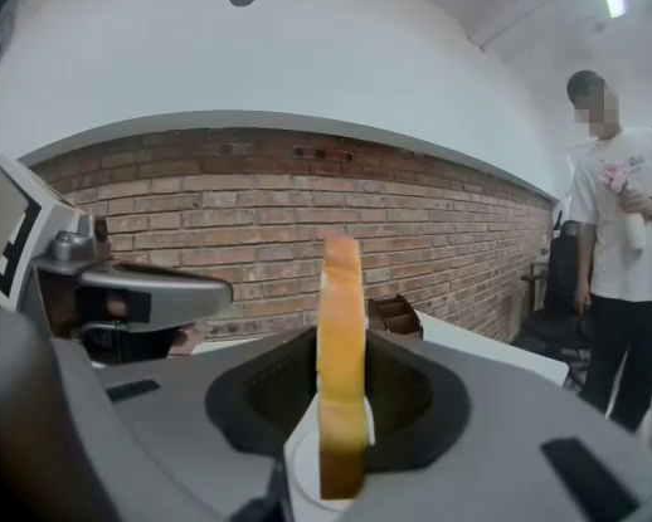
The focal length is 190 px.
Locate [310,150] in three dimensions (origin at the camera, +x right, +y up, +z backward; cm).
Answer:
(-6.1, 37.8, -59.0)

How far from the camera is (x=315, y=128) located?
0.53 meters

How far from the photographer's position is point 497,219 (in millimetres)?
925

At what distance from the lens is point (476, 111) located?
66.3 centimetres

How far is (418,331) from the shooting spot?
0.43 metres

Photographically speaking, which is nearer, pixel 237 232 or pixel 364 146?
pixel 237 232

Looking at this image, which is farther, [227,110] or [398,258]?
[398,258]

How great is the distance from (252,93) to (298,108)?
14.2 cm

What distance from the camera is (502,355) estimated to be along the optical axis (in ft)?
1.05

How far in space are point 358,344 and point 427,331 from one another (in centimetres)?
55.4

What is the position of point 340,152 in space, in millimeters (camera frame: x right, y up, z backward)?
(46, 391, -618)

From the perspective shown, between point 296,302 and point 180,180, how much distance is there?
535mm

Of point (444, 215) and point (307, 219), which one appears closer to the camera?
point (307, 219)

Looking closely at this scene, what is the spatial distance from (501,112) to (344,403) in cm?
175.9

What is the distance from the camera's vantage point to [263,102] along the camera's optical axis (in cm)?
41.5

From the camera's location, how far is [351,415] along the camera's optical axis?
0.09m

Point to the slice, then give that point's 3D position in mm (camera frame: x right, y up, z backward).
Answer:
(339, 360), at (5, -47, -86)

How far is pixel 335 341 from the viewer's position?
0.09m
